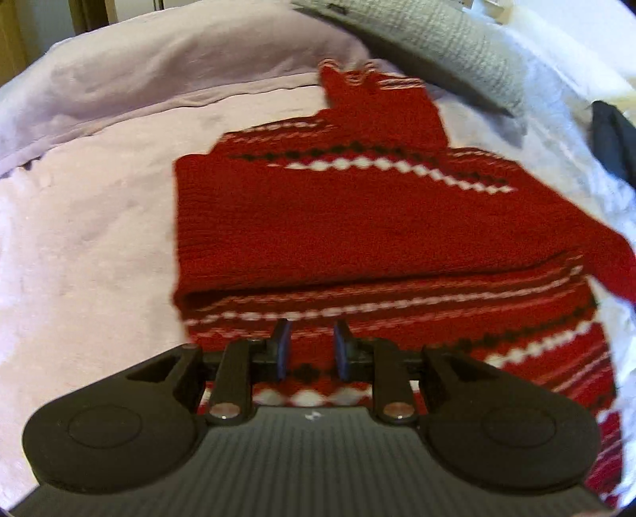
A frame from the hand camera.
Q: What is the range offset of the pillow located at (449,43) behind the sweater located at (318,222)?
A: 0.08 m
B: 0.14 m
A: A
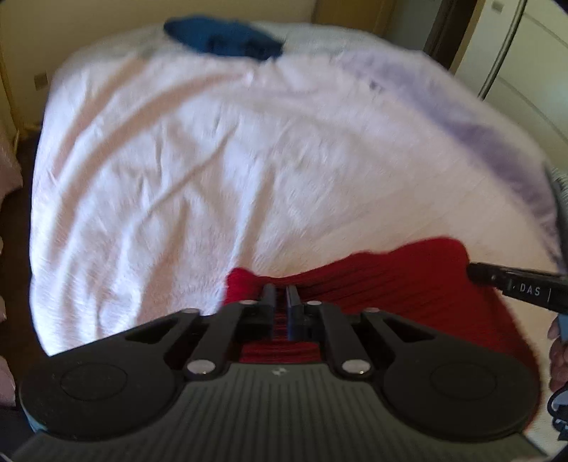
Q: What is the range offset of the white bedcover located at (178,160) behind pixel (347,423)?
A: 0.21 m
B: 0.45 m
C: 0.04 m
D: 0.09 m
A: A
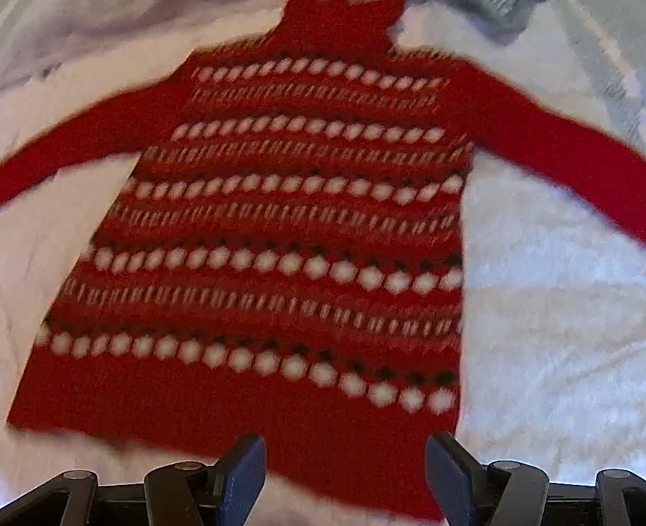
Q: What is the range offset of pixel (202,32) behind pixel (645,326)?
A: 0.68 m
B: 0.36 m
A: B
